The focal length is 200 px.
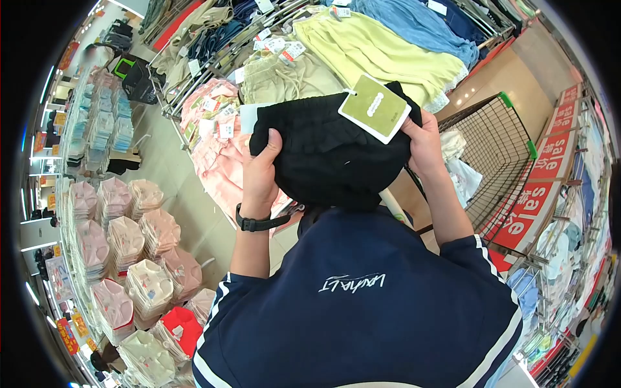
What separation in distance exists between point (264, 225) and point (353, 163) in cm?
17.1

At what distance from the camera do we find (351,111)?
0.703 feet

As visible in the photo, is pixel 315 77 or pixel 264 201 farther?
pixel 315 77

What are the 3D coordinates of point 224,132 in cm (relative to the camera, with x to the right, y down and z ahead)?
(-30.9, -24.2, 55.1)

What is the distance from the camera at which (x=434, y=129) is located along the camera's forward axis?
229 millimetres

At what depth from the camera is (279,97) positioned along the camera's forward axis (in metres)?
0.590

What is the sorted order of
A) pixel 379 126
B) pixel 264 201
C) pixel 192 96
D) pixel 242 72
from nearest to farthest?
pixel 379 126, pixel 264 201, pixel 242 72, pixel 192 96

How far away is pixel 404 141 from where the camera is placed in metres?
0.246

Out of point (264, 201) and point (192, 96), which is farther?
point (192, 96)

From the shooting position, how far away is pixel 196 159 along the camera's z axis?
1.911ft

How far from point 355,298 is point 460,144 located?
93.9cm

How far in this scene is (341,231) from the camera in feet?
1.314

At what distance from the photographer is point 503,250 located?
1.200 meters

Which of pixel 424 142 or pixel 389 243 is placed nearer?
pixel 424 142

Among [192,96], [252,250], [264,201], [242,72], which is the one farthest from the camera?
[192,96]

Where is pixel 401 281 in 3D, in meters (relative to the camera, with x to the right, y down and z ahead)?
(0.109, 0.098, 0.240)

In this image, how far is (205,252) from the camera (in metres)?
1.733

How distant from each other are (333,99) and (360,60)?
0.522 meters

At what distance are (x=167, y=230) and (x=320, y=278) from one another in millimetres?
1648

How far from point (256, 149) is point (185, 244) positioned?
220.3 cm

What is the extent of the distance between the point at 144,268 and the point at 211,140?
3.350 feet

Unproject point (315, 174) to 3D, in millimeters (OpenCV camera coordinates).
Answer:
(-7, -47, 279)

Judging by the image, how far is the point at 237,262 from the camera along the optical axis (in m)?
0.343
